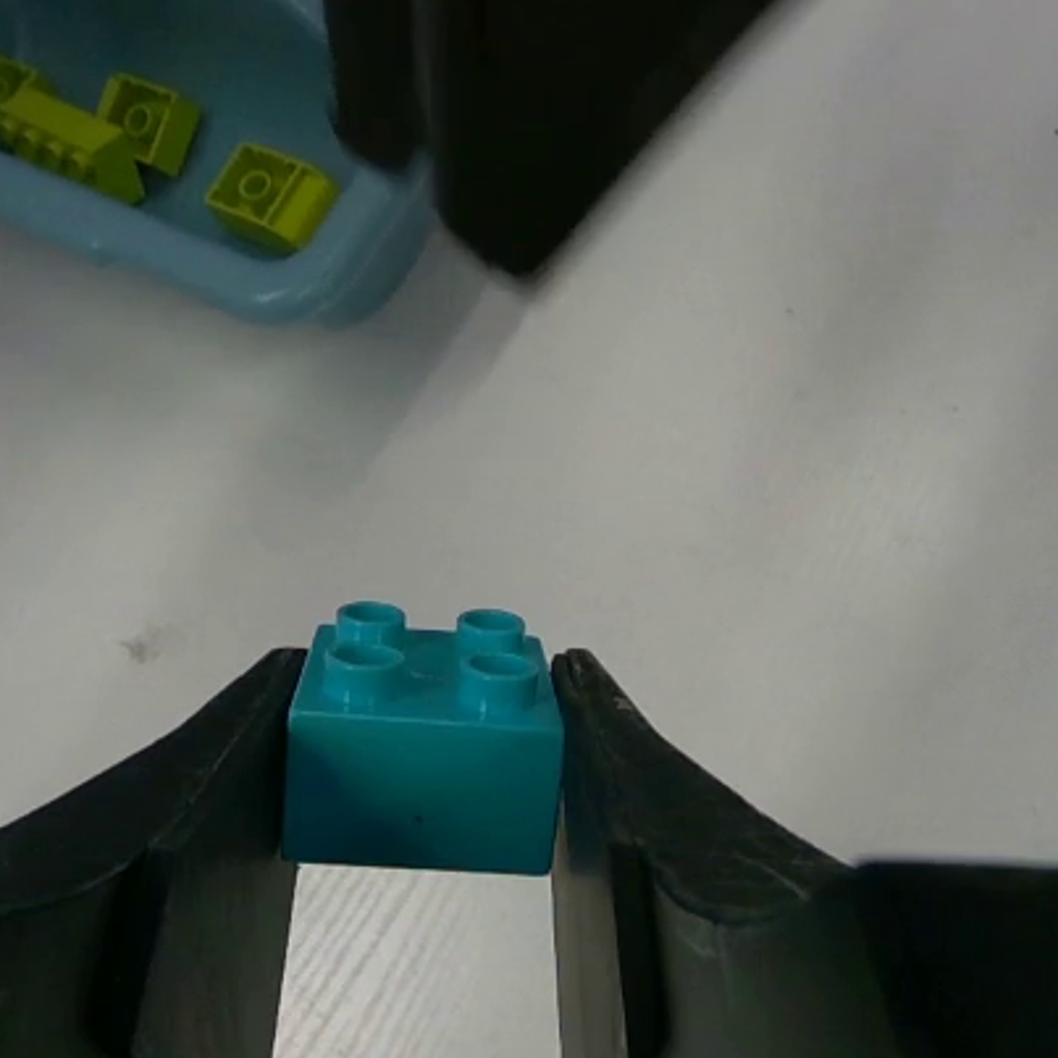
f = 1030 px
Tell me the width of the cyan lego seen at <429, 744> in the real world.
roughly 30 mm
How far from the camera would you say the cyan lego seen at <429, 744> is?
roughly 111 mm
